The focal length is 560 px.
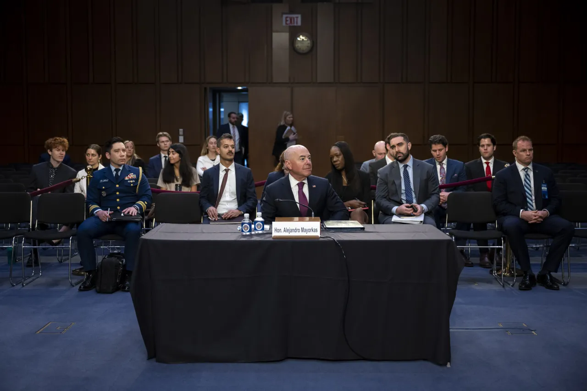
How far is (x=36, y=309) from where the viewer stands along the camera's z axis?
173 inches

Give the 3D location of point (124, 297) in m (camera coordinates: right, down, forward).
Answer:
(-1.44, 0.87, 4.77)

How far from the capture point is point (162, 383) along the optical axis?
117 inches

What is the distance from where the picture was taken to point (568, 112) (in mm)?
12367

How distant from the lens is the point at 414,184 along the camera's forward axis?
5.13 meters

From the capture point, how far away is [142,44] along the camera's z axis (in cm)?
1201

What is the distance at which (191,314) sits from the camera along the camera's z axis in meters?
3.21

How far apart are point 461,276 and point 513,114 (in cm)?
789

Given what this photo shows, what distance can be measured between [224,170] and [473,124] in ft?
27.3

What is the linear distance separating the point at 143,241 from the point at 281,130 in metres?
8.80

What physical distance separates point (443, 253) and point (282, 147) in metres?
8.82

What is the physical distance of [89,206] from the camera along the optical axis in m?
5.28

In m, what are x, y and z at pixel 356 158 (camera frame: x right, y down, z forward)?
(1.39, -0.81, 12.28)

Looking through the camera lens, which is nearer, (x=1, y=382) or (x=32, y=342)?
(x=1, y=382)

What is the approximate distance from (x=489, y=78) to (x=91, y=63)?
8.68 m

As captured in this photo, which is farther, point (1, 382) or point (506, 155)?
point (506, 155)

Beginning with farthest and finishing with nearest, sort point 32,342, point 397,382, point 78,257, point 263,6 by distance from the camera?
1. point 263,6
2. point 78,257
3. point 32,342
4. point 397,382

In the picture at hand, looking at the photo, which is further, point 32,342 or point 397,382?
point 32,342

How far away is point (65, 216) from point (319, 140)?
747 cm

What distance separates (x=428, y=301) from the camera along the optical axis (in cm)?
316

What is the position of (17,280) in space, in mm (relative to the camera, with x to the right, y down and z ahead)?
(-2660, 821, 5355)

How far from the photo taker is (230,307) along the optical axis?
3.20 meters

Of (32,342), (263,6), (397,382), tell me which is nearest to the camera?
(397,382)
